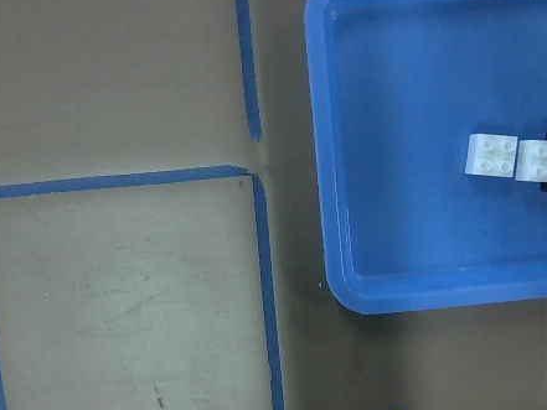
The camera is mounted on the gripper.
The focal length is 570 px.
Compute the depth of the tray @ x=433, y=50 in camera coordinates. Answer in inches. I'd say 18.2 in.
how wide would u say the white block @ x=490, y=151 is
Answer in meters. 0.036 m, roughly.
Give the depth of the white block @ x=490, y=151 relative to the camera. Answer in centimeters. Estimated at 45.6 cm.
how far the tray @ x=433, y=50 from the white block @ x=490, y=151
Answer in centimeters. I'd say 9.4 cm.
